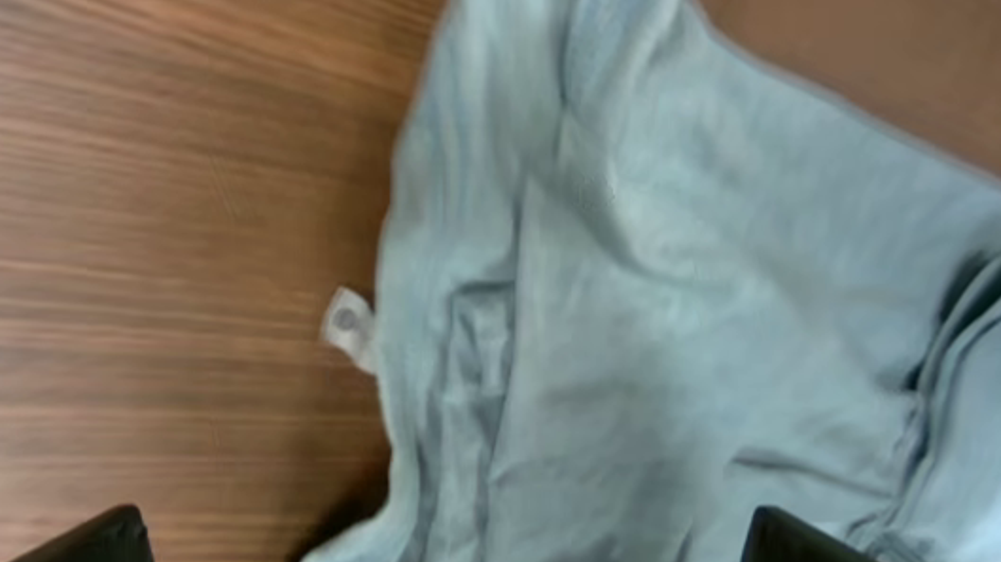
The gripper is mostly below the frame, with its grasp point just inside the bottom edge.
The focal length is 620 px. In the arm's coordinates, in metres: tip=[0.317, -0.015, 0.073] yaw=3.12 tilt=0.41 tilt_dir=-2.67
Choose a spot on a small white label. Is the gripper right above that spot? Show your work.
Small white label: at (347, 330)
Where the gripper would land: (338, 362)
Offset right in the picture ≈ 0.003 m
Offset up in the picture ≈ 0.010 m
Picture right, in the arm's axes = (cos(yaw), sin(yaw)) = (cos(3.12), sin(3.12)) = (-1.000, 0.022)
Picture up, in the arm's axes = (-sin(yaw), cos(yaw)) = (-0.022, -1.000)
Move = offset right × picture right + offset up × picture up = 0.003 × (-1.000, 0.022) + 0.010 × (-0.022, -1.000) = (-0.003, -0.010) m
New position = tip + move = (0.317, -0.015) + (-0.003, -0.010) = (0.314, -0.025) m
Distance to move = √((-0.003)² + (-0.010)²) = 0.010 m
Lined up (within 0.02 m)? 0.010 < 0.02, so yes
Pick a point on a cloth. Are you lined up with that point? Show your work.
Cloth: at (718, 307)
Where the gripper would land: (338, 362)
Offset right in the picture ≈ 0.137 m
Offset up in the picture ≈ 0.004 m
Picture right, in the arm's axes = (cos(yaw), sin(yaw)) = (cos(3.12), sin(3.12)) = (-1.000, 0.022)
Picture up, in the arm's axes = (-sin(yaw), cos(yaw)) = (-0.022, -1.000)
Move = offset right × picture right + offset up × picture up = 0.137 × (-1.000, 0.022) + 0.004 × (-0.022, -1.000) = (-0.137, -0.001) m
New position = tip + move = (0.317, -0.015) + (-0.137, -0.001) = (0.180, -0.016) m
Distance to move = √((-0.137)² + (-0.001)²) = 0.137 m
Lined up (within 0.02 m)? 0.137 ≥ 0.02, so no
